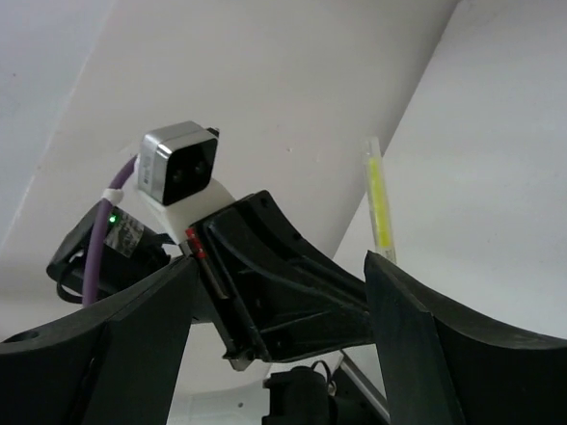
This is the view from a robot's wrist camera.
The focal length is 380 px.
For my depth test, please say which of point (40, 135) and point (379, 385) is the farther object.
[1] point (379, 385)
[2] point (40, 135)
=> [2]
Point (312, 17) — depth?
[1] 72 cm
[2] 106 cm
=> [1]
What's the camera depth reading for point (341, 394)?
[1] 112 cm
[2] 57 cm
=> [2]
I need to know: is point (281, 237) over 20 cm from the camera?
[1] No
[2] Yes
=> [2]
